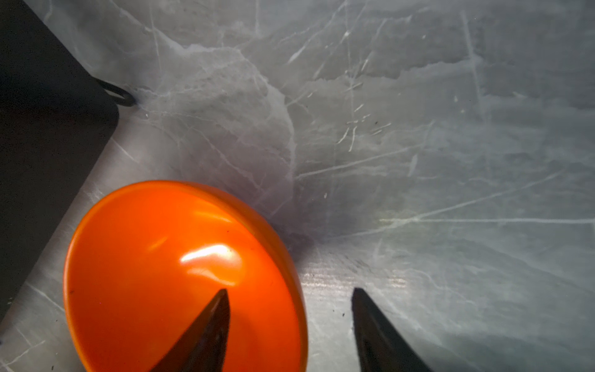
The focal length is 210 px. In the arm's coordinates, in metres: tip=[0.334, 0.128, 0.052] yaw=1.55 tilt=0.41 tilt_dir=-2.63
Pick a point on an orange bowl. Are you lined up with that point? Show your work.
Orange bowl: pixel (161, 273)
Spot straight below the gripper: (301, 258)
Error right in the picture ~ -0.076 m
Error up in the picture ~ -0.003 m
Picture right, in the arm's axes = (cos(yaw), sin(yaw)) = (cos(1.55), sin(1.55)) = (0.021, 1.000)
Picture up, in the arm's axes = (-sin(yaw), cos(yaw)) = (-1.000, 0.021)
Move = error right * picture right + error up * picture up = -0.076 * (0.021, 1.000) + (-0.003) * (-1.000, 0.021) = (0.001, -0.076) m
New position = tip + move = (0.334, 0.128) + (0.001, -0.076) = (0.335, 0.052) m
Length of the move = sqrt(0.001**2 + (-0.076)**2) = 0.076 m
Lined up (within 0.02 m)? 0.076 >= 0.02, so no
